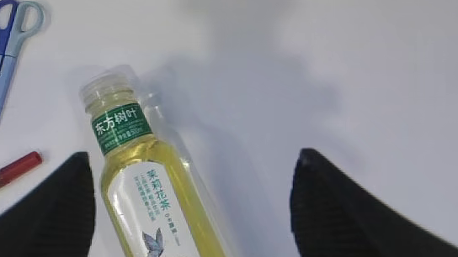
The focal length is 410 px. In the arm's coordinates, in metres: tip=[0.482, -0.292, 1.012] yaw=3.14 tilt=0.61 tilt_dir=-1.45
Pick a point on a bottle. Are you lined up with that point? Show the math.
Bottle: pixel (171, 244)
Spot straight below the gripper: (208, 154)
Gap right in the image ≈ -0.024 m
Gap up in the image ≈ -0.056 m
Image right, in the arm's axes = (cos(yaw), sin(yaw)) = (cos(3.14), sin(3.14)) = (-1.000, 0.002)
Image up, in the arm's axes = (-sin(yaw), cos(yaw)) = (-0.002, -1.000)
Move = gap right * image right + gap up * image up = -0.024 * (-1.000, 0.002) + (-0.056) * (-0.002, -1.000) = (0.024, 0.056) m
Target = tip + move = (0.482, -0.292) + (0.024, 0.056) = (0.506, -0.236) m
Length of the move = sqrt(0.024^2 + 0.056^2) = 0.061 m
Lined up (within 0.02 m)? 0.061 >= 0.02, so no
